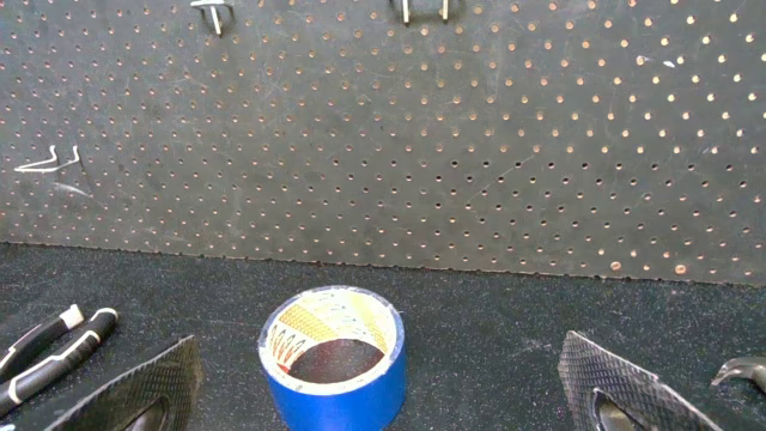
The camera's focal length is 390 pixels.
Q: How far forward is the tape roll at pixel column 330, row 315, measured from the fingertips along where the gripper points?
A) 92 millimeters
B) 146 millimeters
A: B
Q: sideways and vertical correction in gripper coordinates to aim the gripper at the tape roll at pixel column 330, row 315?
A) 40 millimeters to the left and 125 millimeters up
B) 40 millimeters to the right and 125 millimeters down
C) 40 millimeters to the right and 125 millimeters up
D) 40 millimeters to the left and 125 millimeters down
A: D
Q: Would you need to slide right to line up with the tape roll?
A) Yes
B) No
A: B
